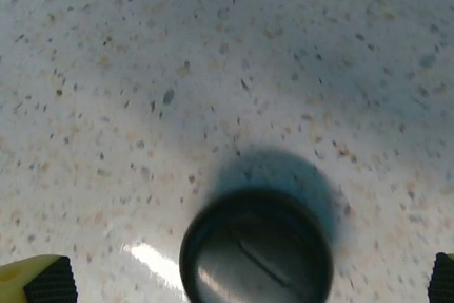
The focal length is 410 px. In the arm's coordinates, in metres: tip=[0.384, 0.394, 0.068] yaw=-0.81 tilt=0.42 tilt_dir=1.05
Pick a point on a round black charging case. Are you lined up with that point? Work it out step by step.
Round black charging case: at (257, 263)
Spot straight below the gripper: (263, 231)
Gap right in the image ≈ -0.002 m
Gap up in the image ≈ -0.009 m
Image right, in the arm's axes = (cos(yaw), sin(yaw)) = (cos(-0.81), sin(-0.81)) = (0.689, -0.724)
Image up, in the arm's axes = (-sin(yaw), cos(yaw)) = (0.724, 0.689)
Move = gap right × image right + gap up × image up = -0.002 × (0.689, -0.724) + (-0.009) × (0.724, 0.689) = (-0.008, -0.005) m
Goal = tip + move = (0.384, 0.394) + (-0.008, -0.005) = (0.376, 0.389) m
Distance to move = √((-0.008)² + (-0.005)²) = 0.009 m
Lined up (within 0.02 m)? 0.009 < 0.02, so yes
